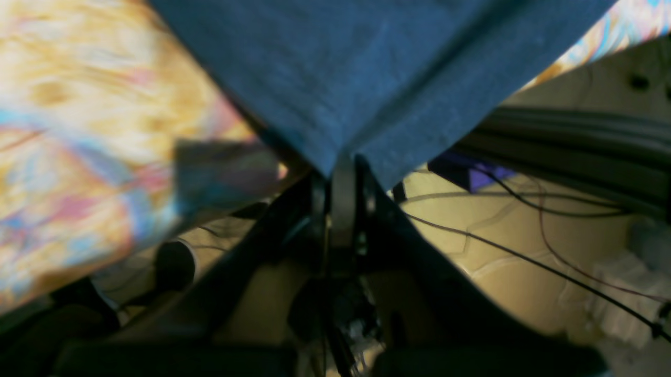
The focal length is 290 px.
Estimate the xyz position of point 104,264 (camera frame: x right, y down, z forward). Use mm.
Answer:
(-100, 31, 119)

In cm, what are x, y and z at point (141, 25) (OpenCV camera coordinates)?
(-7.1, -5.9, 10.1)

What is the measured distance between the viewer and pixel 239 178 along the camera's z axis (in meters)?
0.12

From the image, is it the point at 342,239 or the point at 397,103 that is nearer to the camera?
the point at 342,239

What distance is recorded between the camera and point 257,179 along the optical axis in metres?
0.13

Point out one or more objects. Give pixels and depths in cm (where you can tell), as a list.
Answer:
- t-shirt [367, 67]
- table [78, 131]: 10.3 cm

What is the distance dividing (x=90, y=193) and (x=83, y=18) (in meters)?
0.06

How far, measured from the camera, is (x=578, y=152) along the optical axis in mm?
294

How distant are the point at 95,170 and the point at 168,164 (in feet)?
0.08

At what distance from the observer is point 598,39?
16.2 centimetres

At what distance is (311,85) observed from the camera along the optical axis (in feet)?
0.37

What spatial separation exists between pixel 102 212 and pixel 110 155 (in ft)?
0.08

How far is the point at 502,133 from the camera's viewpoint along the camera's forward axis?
1.168 ft

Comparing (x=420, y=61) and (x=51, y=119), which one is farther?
(x=420, y=61)

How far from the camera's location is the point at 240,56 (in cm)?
10.6

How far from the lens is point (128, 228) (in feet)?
0.38
